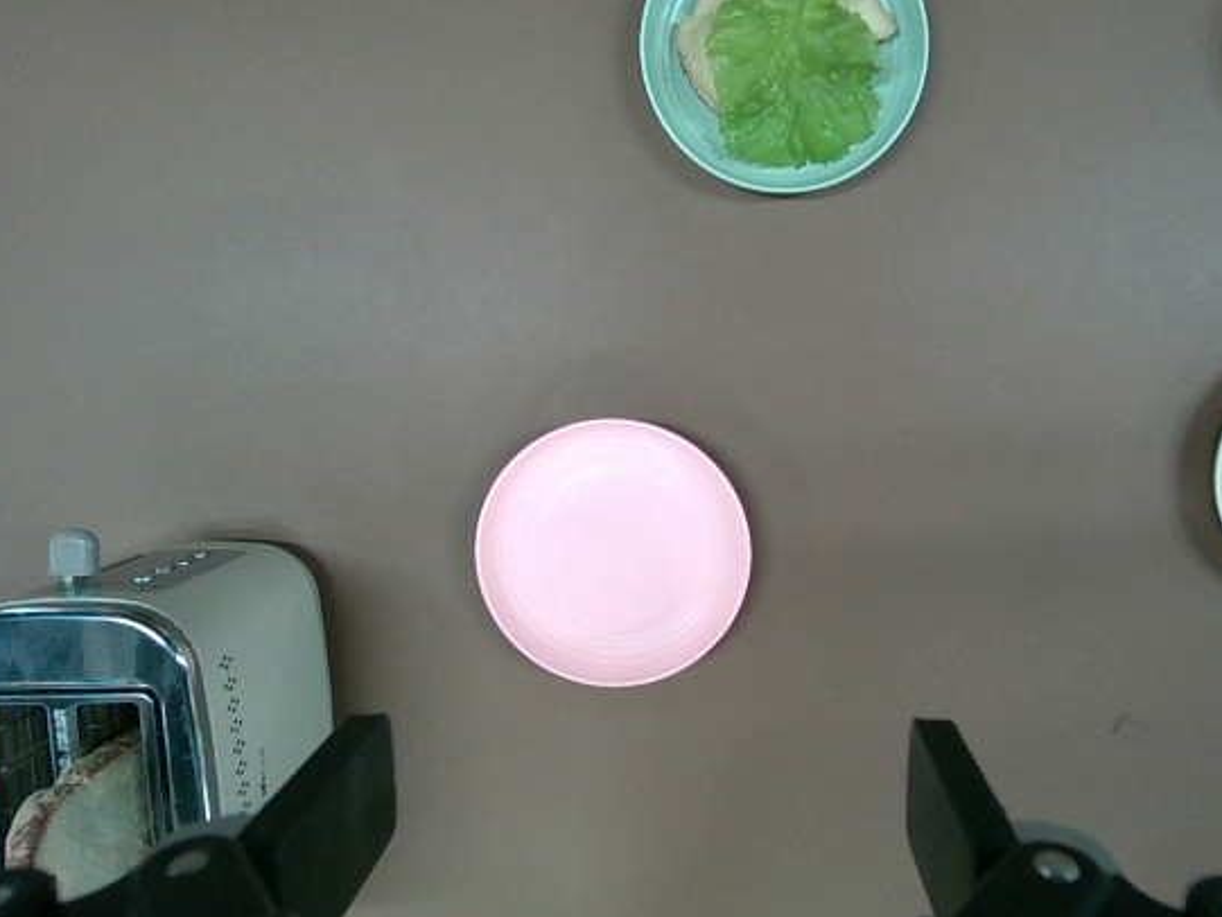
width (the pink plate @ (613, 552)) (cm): 20
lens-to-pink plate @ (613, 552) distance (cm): 66
